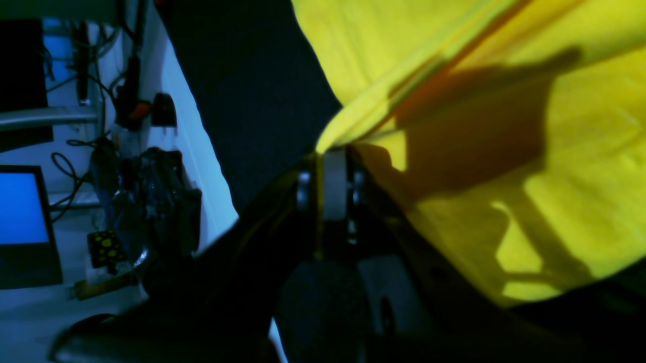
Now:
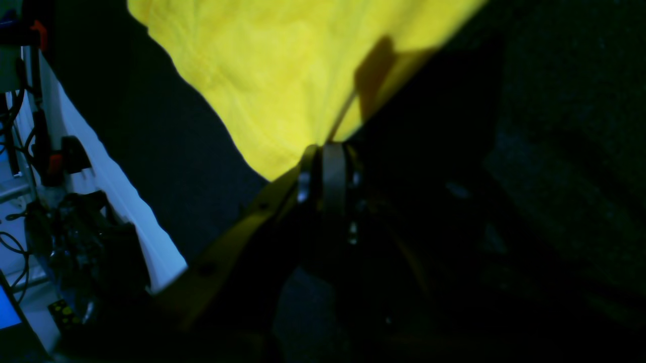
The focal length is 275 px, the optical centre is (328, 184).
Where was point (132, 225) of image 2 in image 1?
[199, 191]
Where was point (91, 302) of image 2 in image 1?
[145, 250]
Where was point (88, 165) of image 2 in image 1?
[173, 124]
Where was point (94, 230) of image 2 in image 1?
[168, 187]
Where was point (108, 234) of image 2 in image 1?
[179, 195]
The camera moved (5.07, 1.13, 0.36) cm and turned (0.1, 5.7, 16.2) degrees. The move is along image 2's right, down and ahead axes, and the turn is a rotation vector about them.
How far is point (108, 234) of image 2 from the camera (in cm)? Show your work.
Same point in image 1: (179, 195)
Lens distortion: small
With the camera's turn undone = (179, 195) rotated by (-0.1, -5.7, -16.2) degrees = (152, 244)
Disparity in x = 152 - 108 = 44 px
Pixels from centre = 152 - 328 = -176 px
Depth = (focal length * move right - pixels from centre * move ahead) / disparity = (275 * 5.07 - (-176) * 0.36) / 44 = (1394.25 - (-63.36)) / 44 = 1457.61 / 44 = 33.1 cm
